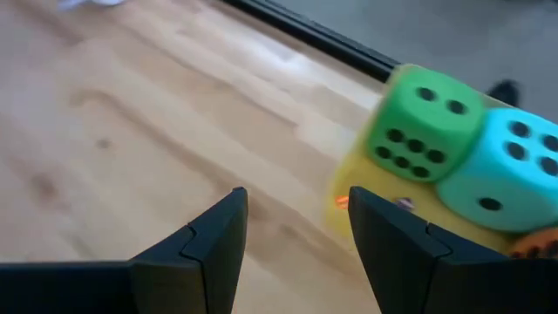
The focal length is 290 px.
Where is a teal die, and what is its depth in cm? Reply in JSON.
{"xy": [499, 190], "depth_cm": 22.9}
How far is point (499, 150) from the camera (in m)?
0.224
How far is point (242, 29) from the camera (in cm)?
41.4
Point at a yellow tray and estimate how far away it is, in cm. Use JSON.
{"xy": [359, 173], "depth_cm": 29.9}
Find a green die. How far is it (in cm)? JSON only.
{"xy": [427, 126], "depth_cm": 23.6}
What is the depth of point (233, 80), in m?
0.362
